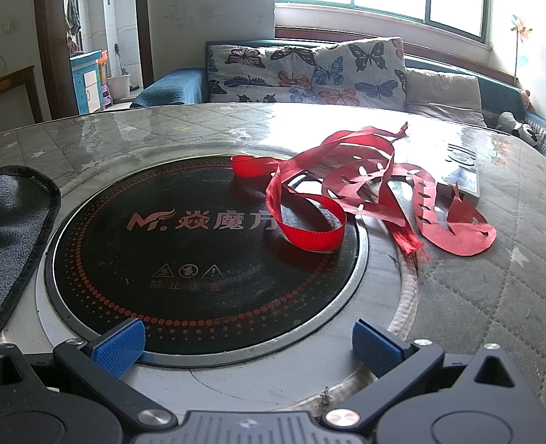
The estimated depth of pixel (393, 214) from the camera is 25 cm.
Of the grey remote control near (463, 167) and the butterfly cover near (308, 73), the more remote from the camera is the butterfly cover.
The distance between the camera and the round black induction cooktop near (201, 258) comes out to 21 cm.
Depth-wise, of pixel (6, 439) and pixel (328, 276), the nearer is pixel (6, 439).
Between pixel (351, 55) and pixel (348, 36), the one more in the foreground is pixel (351, 55).
